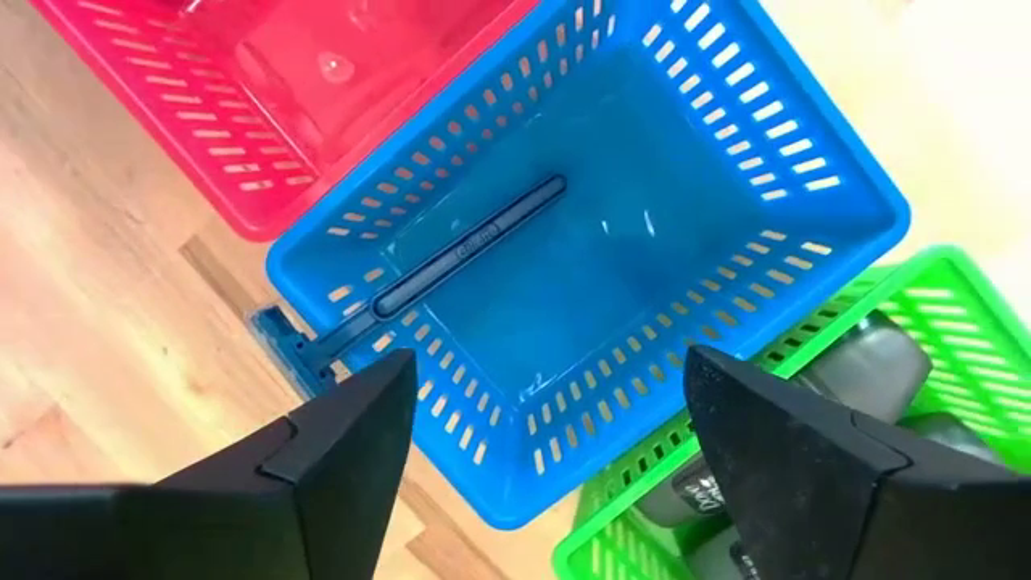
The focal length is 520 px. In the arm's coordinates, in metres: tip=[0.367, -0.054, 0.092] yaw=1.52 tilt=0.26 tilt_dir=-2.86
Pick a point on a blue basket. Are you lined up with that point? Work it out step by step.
Blue basket: pixel (757, 194)
Going straight down, the gripper lands at: (563, 309)
Gap right in the image ≈ 0.071 m
Gap up in the image ≈ 0.045 m
Image right, in the arm's axes = (cos(yaw), sin(yaw)) = (cos(1.52), sin(1.52)) = (0.051, 0.999)
Image up, in the arm's axes = (-sin(yaw), cos(yaw)) = (-0.999, 0.051)
Move = gap right · image right + gap up · image up = 0.071 · (0.051, 0.999) + 0.045 · (-0.999, 0.051) = (-0.041, 0.073) m
Goal = tip + move = (0.367, -0.054) + (-0.041, 0.073) = (0.326, 0.019) m
Length of the move = √((-0.041)² + 0.073²) = 0.084 m
Lined up (within 0.02 m)? 0.084 ≥ 0.02, so no
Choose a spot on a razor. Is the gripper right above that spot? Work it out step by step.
Razor: pixel (469, 250)
Going straight down, the gripper lands at: (563, 309)
Gap right in the image ≈ -0.031 m
Gap up in the image ≈ 0.024 m
Image right, in the arm's axes = (cos(yaw), sin(yaw)) = (cos(1.52), sin(1.52)) = (0.051, 0.999)
Image up, in the arm's axes = (-sin(yaw), cos(yaw)) = (-0.999, 0.051)
Move = gap right · image right + gap up · image up = -0.031 · (0.051, 0.999) + 0.024 · (-0.999, 0.051) = (-0.026, -0.030) m
Goal = tip + move = (0.367, -0.054) + (-0.026, -0.030) = (0.341, -0.084) m
Length of the move = √((-0.026)² + (-0.030)²) = 0.040 m
Lined up (within 0.02 m)? 0.040 ≥ 0.02, so no
